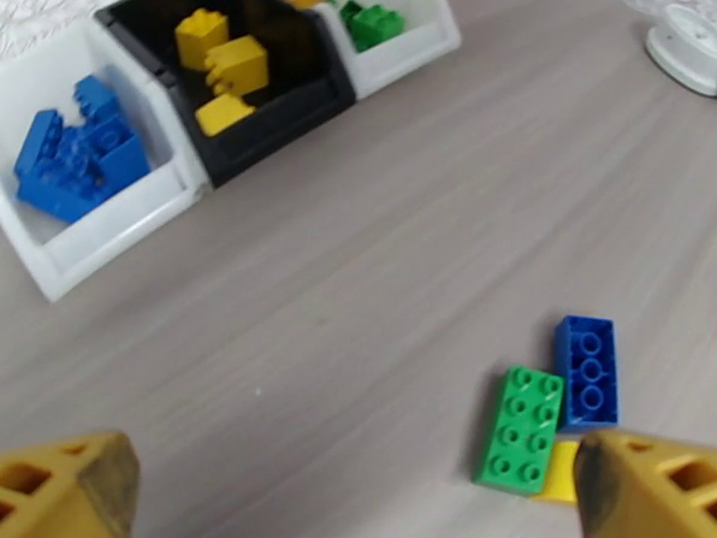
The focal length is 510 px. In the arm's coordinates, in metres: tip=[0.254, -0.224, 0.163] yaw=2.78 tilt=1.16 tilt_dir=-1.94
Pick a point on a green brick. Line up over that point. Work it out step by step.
Green brick: pixel (520, 430)
Spot straight below the gripper: (336, 524)
Error right in the image ~ 0.089 m
Error up in the image ~ 0.041 m
Image right, in the arm's axes = (cos(yaw), sin(yaw)) = (cos(2.78), sin(2.78)) = (-0.935, 0.354)
Image up, in the arm's axes = (-sin(yaw), cos(yaw)) = (-0.354, -0.935)
Move = error right * image right + error up * image up = 0.089 * (-0.935, 0.354) + 0.041 * (-0.354, -0.935) = (-0.098, -0.007) m
Goal = tip + move = (0.254, -0.224) + (-0.098, -0.007) = (0.156, -0.231) m
Distance to move = sqrt((-0.098)**2 + (-0.007)**2) = 0.098 m
Lined up to begin with (within 0.02 m)? 0.098 >= 0.02, so no
